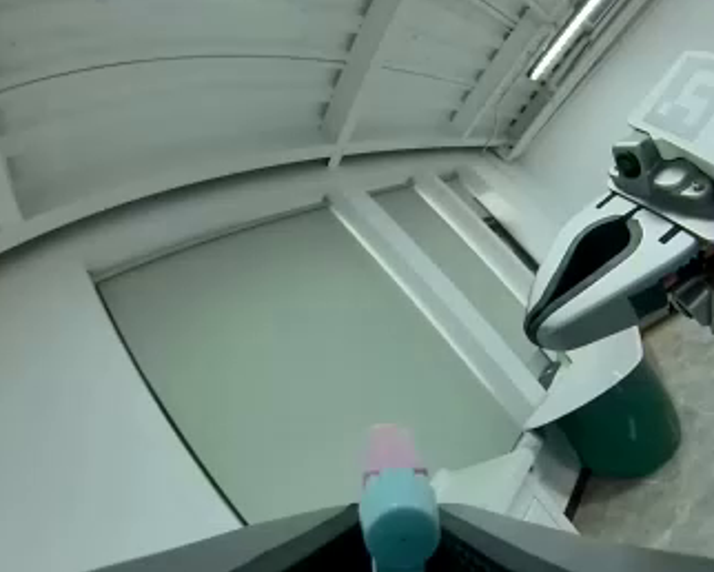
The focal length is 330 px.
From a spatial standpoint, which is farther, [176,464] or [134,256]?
[134,256]

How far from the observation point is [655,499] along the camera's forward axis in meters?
1.030

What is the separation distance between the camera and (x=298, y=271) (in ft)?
6.493

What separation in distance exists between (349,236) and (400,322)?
2.368 feet

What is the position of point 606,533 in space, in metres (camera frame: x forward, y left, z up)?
(1.095, -1.221, -1.166)

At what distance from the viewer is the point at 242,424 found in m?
1.336

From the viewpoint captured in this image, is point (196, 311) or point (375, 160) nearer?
point (196, 311)

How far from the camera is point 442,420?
172.8cm

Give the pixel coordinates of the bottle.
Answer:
(395, 535)

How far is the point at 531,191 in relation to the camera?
4.040 metres

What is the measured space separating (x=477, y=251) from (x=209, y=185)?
213.4 cm

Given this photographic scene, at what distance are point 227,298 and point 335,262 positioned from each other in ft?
2.392

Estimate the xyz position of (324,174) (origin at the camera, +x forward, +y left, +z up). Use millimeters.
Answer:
(2369, 229, 795)

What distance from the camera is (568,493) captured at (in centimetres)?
144.4

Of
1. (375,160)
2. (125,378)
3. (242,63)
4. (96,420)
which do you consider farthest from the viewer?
(375,160)

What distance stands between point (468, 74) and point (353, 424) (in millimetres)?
3165

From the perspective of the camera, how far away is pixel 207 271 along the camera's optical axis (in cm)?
174.3

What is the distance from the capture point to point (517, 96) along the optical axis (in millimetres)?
3720
